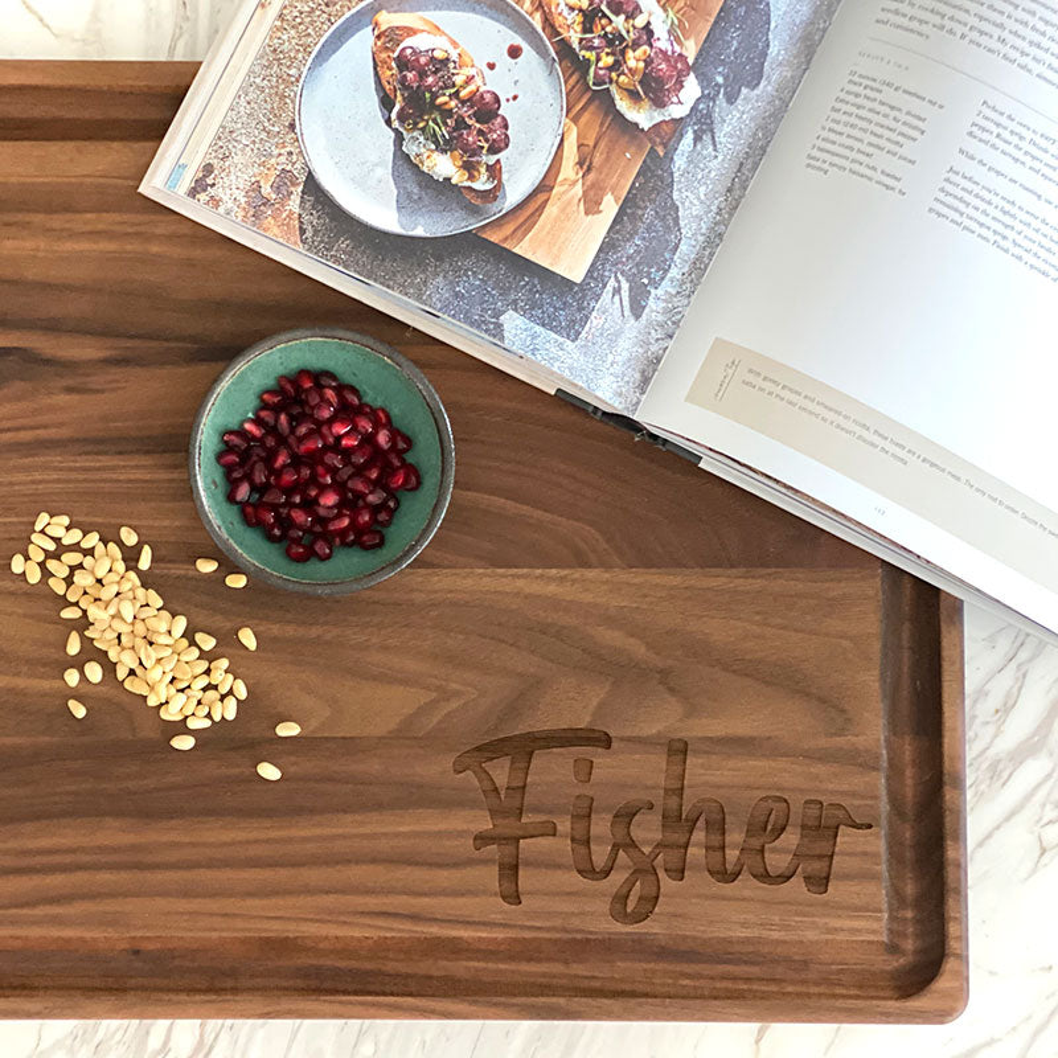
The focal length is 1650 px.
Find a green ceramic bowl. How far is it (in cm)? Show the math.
Location: (376, 388)
Edge pixels: (286, 586), (360, 335)
Size in pixels = √((360 - 286)² + (586 - 335)²) = 262 px
Real size ≈ 11.2 cm
Distance from the camera = focal length · real size / size in pixels = 1650 · 11.2 / 262 = 70.5 cm
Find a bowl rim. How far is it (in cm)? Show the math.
Location: (434, 414)
Edge pixels: (315, 327), (331, 594)
Size in pixels = √((331 - 315)² + (594 - 327)²) = 267 px
Real size ≈ 11.2 cm
Distance from the camera = focal length · real size / size in pixels = 1650 · 11.2 / 267 = 69.2 cm
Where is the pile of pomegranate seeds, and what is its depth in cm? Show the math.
Location: (318, 467)
Edge pixels: (246, 419), (392, 517)
Size in pixels = √((392 - 246)² + (517 - 419)²) = 176 px
Real size ≈ 7.5 cm
Distance from the camera = focal length · real size / size in pixels = 1650 · 7.5 / 176 = 70.3 cm
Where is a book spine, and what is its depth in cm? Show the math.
Location: (628, 426)
Edge pixels: (554, 392), (700, 460)
Size in pixels = √((700 - 554)² + (460 - 392)²) = 161 px
Real size ≈ 7.0 cm
Distance from the camera = focal length · real size / size in pixels = 1650 · 7.0 / 161 = 71.7 cm
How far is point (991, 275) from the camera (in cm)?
67.4
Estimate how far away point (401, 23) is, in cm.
70.7
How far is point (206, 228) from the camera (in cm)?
72.4
